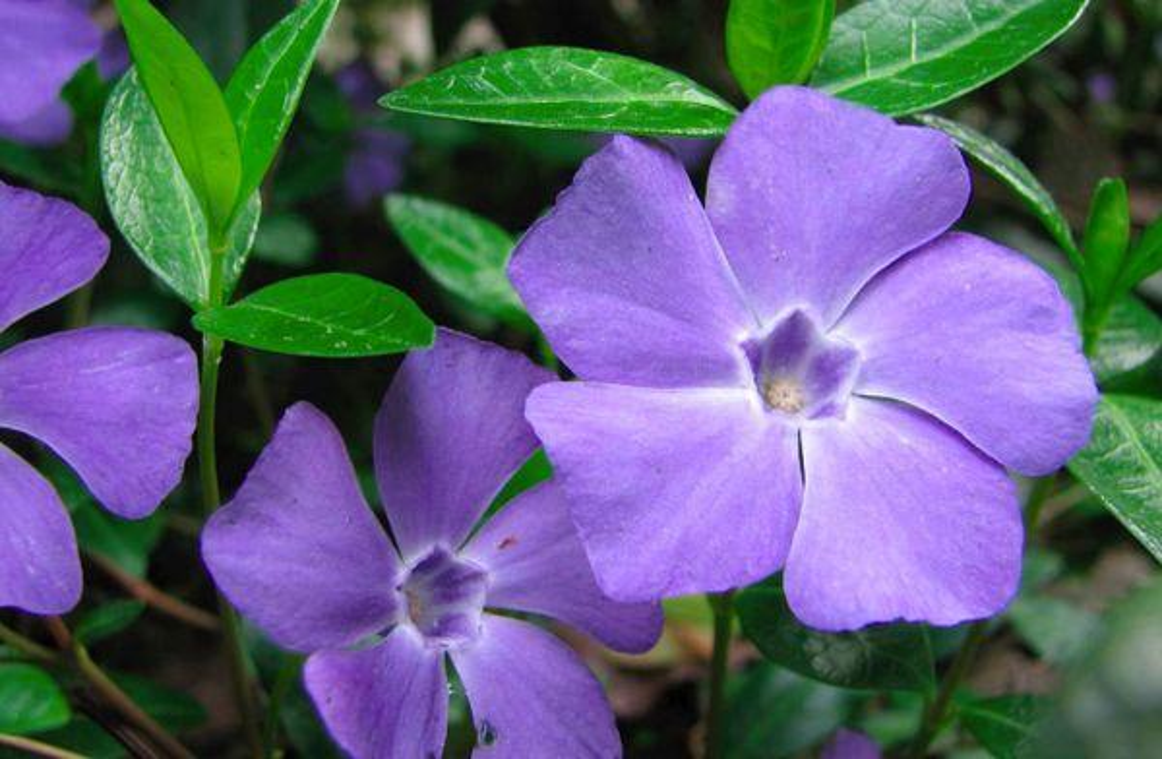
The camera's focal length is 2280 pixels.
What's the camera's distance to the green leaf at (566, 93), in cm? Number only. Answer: 12.8
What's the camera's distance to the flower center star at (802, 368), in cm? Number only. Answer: 12.9
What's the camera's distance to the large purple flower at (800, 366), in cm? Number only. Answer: 12.9
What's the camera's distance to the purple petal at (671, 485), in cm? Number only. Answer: 11.6
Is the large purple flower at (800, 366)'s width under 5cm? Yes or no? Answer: Yes
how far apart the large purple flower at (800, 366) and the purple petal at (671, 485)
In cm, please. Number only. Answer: 1.7
